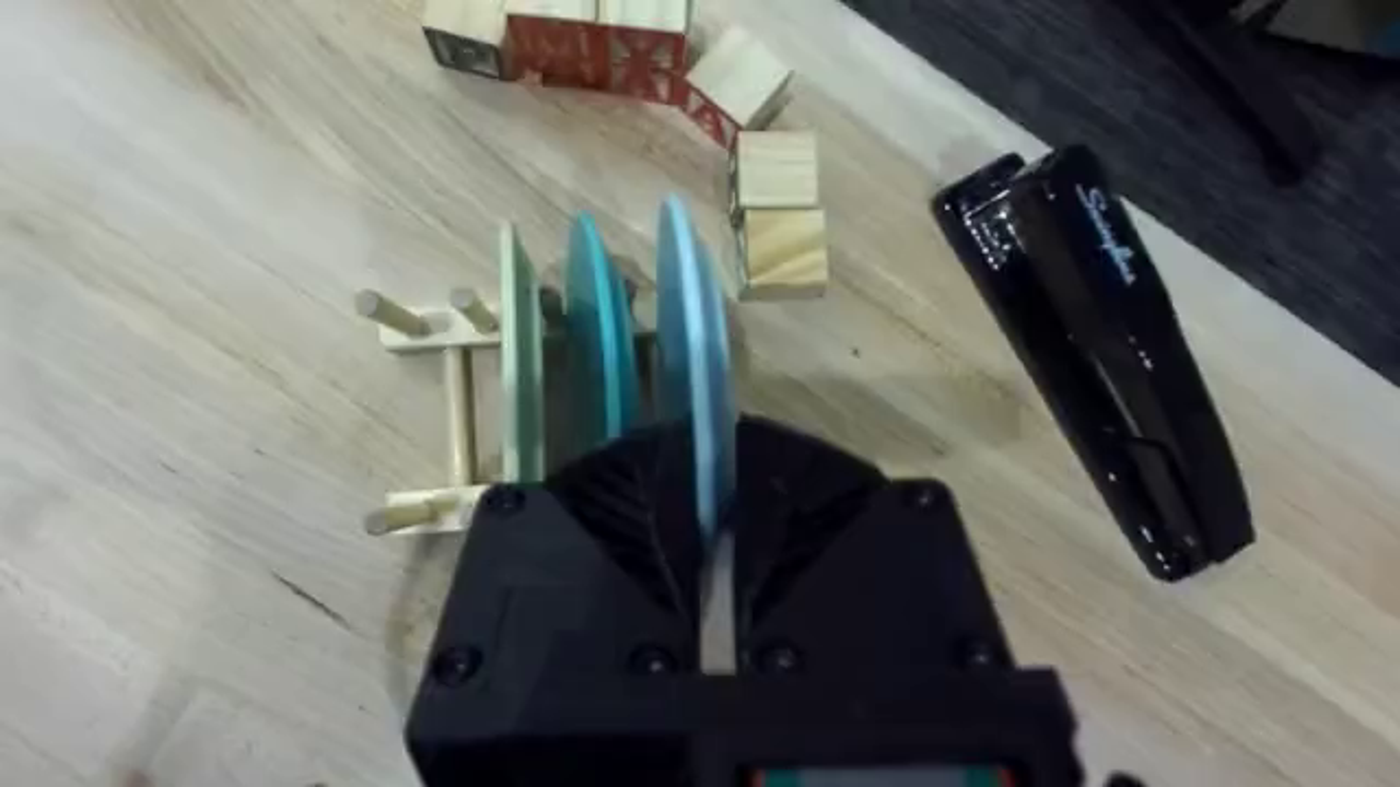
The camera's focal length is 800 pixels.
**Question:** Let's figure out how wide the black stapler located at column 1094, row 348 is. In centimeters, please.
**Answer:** 6.1 centimeters

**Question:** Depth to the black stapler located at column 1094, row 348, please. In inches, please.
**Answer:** 11.8 inches

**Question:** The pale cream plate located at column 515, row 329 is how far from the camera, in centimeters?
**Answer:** 20.7 centimeters

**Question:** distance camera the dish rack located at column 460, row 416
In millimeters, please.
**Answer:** 302 millimeters

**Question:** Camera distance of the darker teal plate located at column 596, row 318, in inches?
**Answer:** 8.5 inches

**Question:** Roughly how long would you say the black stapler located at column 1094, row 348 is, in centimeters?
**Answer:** 17.4 centimeters

